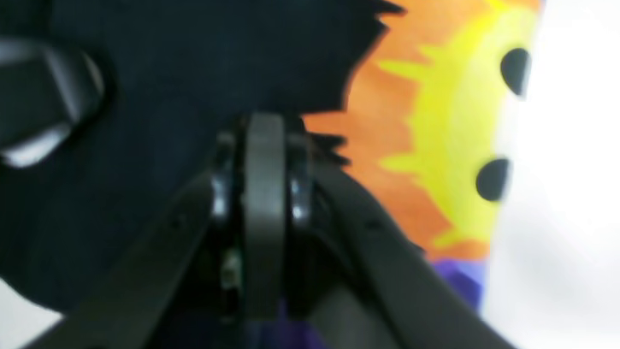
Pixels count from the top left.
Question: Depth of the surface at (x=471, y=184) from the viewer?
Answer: Somewhere near 0.159m.

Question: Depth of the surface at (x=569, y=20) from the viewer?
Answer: Somewhere near 0.164m.

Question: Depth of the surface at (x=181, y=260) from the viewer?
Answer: Somewhere near 0.075m.

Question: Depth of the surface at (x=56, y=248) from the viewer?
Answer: Somewhere near 0.218m.

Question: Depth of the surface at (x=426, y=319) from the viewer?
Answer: Somewhere near 0.065m.

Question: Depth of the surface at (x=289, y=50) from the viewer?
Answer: Somewhere near 0.183m.

